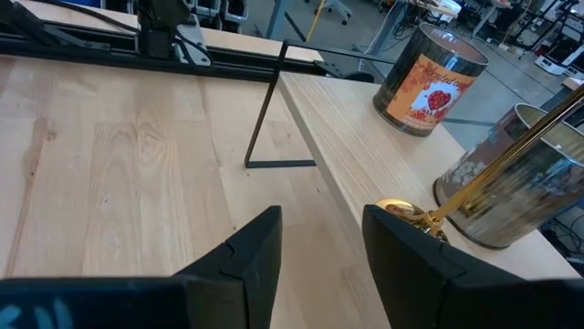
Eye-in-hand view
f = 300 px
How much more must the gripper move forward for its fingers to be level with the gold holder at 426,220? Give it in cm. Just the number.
7.0
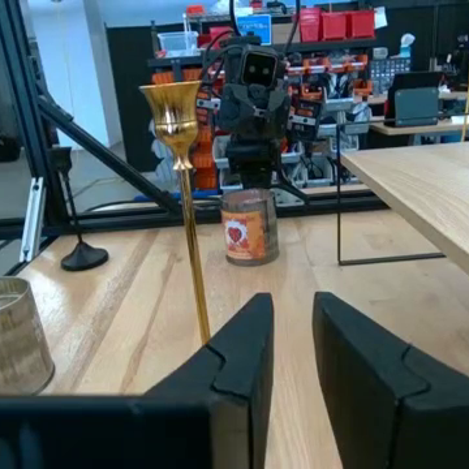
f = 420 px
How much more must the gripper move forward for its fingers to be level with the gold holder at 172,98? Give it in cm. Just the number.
13.2
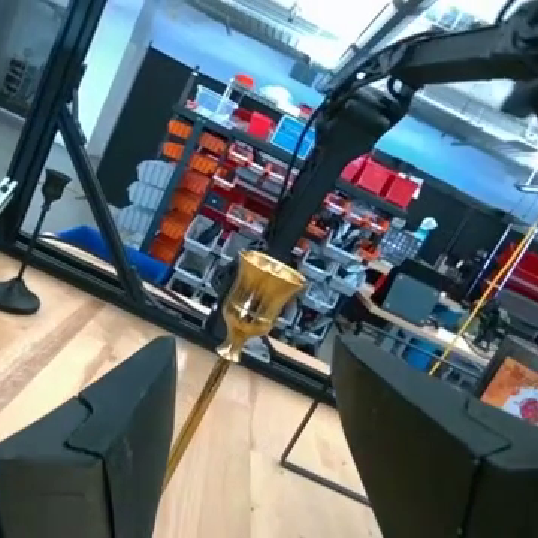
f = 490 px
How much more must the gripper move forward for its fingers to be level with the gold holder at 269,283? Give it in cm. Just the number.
8.9
